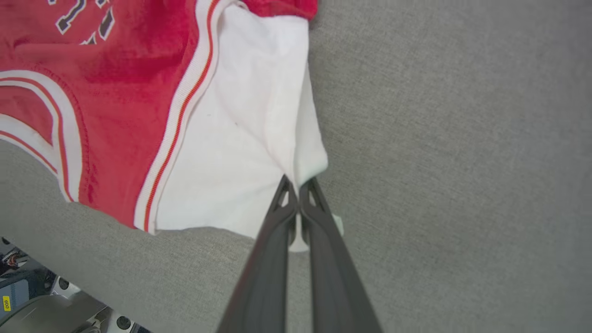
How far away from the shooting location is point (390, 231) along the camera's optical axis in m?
0.170

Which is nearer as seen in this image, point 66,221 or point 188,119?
point 188,119

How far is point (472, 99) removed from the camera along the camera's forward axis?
16.7 centimetres

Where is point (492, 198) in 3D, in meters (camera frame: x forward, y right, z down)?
(0.167, 0.152, 0.026)

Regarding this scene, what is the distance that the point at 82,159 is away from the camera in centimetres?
17.1

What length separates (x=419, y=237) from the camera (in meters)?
0.169

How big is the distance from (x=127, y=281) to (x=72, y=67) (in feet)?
0.584

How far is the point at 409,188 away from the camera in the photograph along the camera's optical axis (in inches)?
6.62

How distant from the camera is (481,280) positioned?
16.9 cm

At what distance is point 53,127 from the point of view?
0.172 m

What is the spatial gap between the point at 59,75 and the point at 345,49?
0.734 feet

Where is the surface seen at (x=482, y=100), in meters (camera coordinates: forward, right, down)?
(0.167, 0.144, -0.049)

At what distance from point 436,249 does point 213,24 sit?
0.759ft

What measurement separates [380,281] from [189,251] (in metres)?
0.152

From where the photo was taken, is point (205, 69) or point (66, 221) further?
point (66, 221)

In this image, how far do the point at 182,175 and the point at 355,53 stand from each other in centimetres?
15.7

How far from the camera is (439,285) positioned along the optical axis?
0.170m

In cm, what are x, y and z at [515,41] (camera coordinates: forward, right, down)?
(16.9, 17.7, -9.8)

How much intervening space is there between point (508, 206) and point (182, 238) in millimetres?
257

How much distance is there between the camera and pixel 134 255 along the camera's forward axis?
0.184 meters
